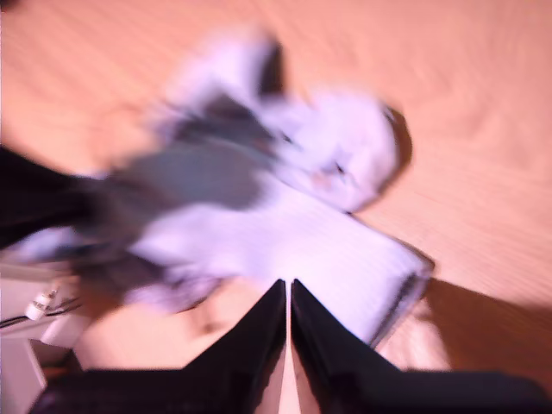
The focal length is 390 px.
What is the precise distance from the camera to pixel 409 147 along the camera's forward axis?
0.226 m

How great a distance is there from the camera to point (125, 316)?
0.304m

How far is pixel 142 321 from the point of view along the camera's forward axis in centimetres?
29.5

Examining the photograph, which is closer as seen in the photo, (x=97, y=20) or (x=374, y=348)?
(x=374, y=348)

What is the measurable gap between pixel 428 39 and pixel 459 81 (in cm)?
3.5

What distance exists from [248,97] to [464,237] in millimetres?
162

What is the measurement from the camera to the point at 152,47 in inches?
14.05

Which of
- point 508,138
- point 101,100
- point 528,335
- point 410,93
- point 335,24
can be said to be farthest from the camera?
point 101,100

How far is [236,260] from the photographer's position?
256 millimetres

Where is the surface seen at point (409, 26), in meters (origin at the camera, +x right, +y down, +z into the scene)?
(0.078, -0.112, 0.241)

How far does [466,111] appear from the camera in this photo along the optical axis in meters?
0.215

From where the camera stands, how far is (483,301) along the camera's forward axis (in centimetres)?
19.3

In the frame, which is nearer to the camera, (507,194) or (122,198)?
(507,194)

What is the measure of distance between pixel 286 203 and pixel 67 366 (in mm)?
231

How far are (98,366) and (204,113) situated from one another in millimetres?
211

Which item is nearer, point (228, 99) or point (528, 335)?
point (528, 335)

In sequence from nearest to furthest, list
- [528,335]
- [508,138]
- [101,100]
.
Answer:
[528,335] < [508,138] < [101,100]

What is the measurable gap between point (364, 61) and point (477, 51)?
0.065m

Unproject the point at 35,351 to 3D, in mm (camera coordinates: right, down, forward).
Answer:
(-183, 106, 291)

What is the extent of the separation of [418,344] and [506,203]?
0.084 metres

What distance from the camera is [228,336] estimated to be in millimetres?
91

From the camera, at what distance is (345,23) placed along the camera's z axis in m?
0.263

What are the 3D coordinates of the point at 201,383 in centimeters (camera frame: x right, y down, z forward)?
(-1.1, 2.4, 5.5)
